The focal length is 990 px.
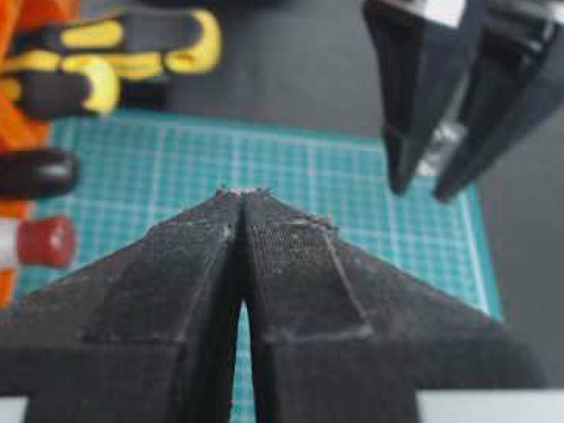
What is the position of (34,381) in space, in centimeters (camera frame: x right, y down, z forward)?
(-1.8, 1.2, 7.2)

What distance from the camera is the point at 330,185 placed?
63.3cm

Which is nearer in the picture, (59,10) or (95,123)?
(59,10)

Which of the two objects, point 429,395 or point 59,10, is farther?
point 59,10

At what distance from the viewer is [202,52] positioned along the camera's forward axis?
0.418 m

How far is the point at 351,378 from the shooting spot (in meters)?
0.073

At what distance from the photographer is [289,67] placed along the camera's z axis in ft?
2.346

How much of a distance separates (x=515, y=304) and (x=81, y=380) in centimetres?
54.1

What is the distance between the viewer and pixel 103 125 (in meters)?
0.637

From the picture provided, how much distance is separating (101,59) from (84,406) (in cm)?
34.6

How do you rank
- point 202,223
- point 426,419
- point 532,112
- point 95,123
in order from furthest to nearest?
point 95,123 → point 532,112 → point 202,223 → point 426,419

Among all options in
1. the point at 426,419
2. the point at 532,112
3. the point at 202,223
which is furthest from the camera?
the point at 532,112

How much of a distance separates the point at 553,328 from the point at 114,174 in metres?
0.278

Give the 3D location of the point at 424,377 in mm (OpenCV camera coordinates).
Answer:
(10, 12, 73)

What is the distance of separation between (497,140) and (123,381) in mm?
330

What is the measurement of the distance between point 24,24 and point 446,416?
428mm

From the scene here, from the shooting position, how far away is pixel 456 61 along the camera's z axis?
35.6 centimetres

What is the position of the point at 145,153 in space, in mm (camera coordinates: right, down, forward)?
(-87, -37, 625)

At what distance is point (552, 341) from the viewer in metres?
0.574

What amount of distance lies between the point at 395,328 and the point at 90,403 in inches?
1.01

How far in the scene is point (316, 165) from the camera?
0.645 m

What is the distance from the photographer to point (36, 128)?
1.338 ft
